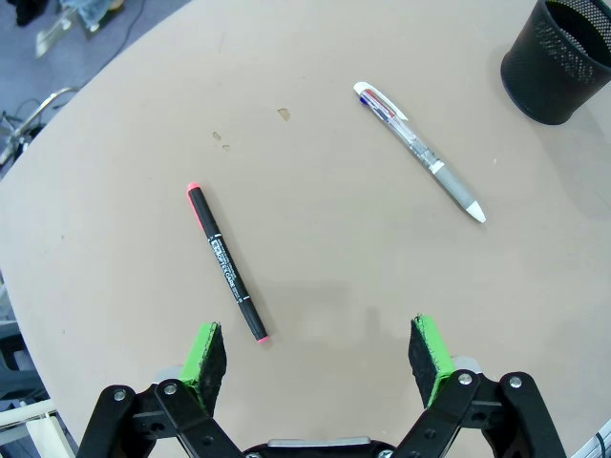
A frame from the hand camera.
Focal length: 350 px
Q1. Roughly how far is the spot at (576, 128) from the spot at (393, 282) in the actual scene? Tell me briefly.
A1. Roughly 0.22 metres in a straight line.

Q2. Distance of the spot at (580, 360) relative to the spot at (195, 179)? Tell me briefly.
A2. It's about 0.35 metres.

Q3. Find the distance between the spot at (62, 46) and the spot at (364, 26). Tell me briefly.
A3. About 2.01 metres, straight-line.

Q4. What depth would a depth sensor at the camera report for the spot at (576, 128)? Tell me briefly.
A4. About 0.22 metres from the camera.

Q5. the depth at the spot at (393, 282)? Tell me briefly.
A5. Around 0.24 metres.

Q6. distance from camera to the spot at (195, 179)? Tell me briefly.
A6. Roughly 0.27 metres.

